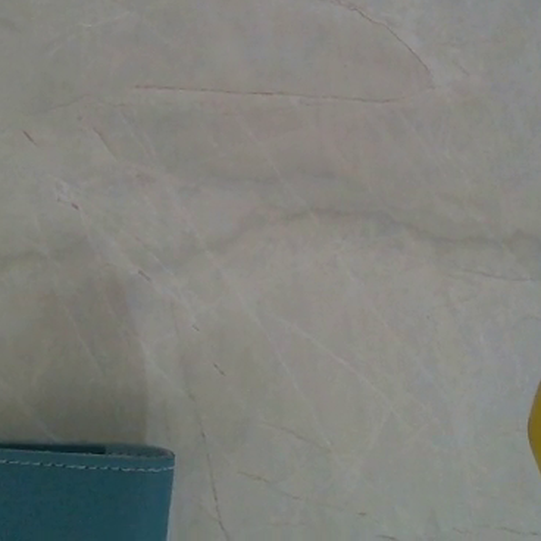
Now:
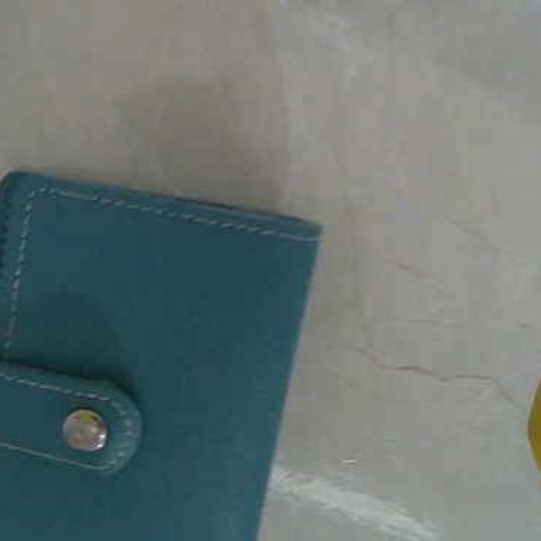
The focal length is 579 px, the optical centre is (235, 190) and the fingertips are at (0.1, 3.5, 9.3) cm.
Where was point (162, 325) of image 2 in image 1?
out of view
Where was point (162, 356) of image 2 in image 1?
out of view
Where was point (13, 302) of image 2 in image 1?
out of view
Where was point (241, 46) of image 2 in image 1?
[103, 312]
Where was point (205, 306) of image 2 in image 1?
out of view
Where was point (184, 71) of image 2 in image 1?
[57, 337]
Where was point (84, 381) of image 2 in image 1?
out of view
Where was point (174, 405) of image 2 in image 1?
out of view
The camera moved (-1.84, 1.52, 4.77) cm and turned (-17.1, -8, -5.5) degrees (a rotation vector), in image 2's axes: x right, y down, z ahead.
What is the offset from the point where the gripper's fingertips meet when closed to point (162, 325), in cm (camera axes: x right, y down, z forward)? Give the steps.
Same point in image 1: out of view, so can't triangulate
Estimated depth ≈ 12.7 cm
Right of the camera = (x - centre x) · depth / focal length = (162 - 235) · 12.7 / 579 = -1.6 cm
Down from the camera = (y - centre y) · depth / focal length = (325 - 190) · 12.7 / 579 = 3.0 cm
From the fingertips = (right, down, depth) - fingertips = (-1.6, 3.0, 12.7) - (0.1, 3.5, 9.3) = (-1.7, -0.5, 3.4) cm
Would closing now pinch that exact spot? no
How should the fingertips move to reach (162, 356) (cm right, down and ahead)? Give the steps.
Same point in image 1: out of view, so can't triangulate
Estimated depth ≈ 12.8 cm
Right of the camera = (x - centre x) · depth / focal length = (162 - 235) · 12.8 / 579 = -1.6 cm
Down from the camera = (y - centre y) · depth / focal length = (356 - 190) · 12.8 / 579 = 3.7 cm
From the fingertips = (right, down, depth) - fingertips = (-1.6, 3.7, 12.8) - (0.1, 3.5, 9.3) = (-1.7, 0.2, 3.5) cm
Would closing now pinch that exact spot? no
